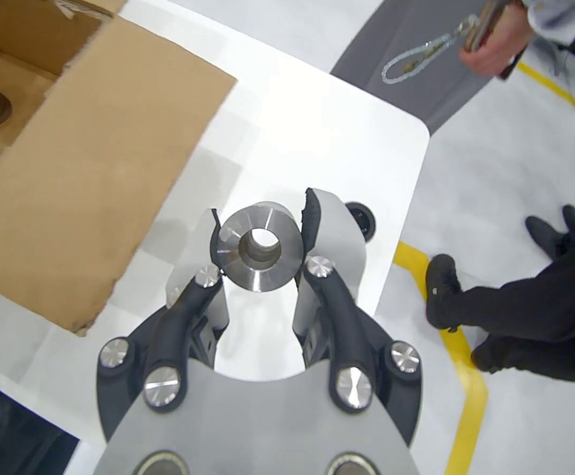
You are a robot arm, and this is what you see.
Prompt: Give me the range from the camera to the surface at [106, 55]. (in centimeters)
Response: It's about 17.6 centimeters away.

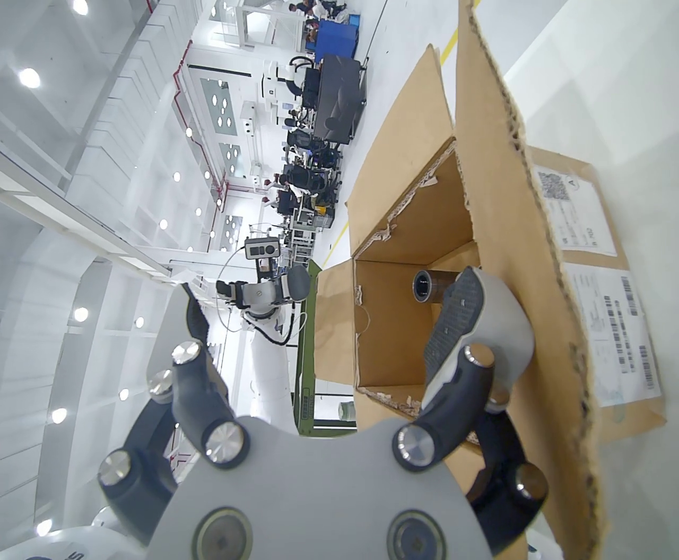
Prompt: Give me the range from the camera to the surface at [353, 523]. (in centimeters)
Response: It's about 4.3 centimeters away.

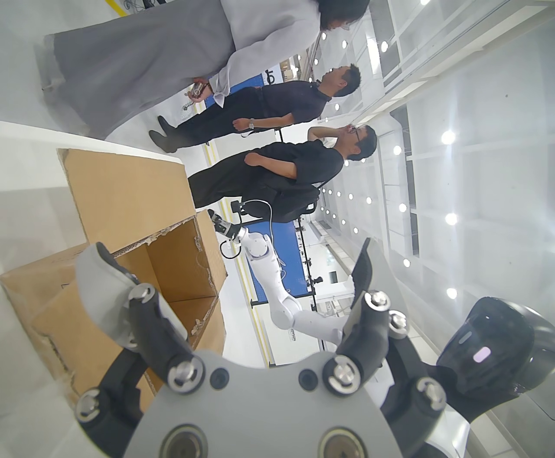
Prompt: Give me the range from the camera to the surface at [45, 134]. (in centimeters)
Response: It's about 32.0 centimeters away.

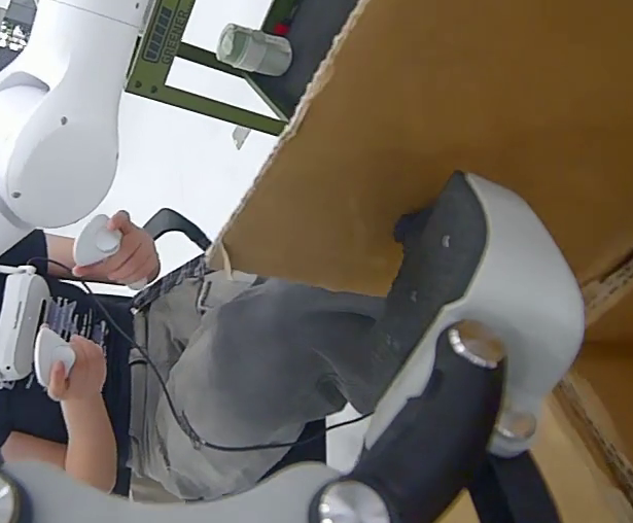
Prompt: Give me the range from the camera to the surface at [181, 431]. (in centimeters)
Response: It's about 70.7 centimeters away.

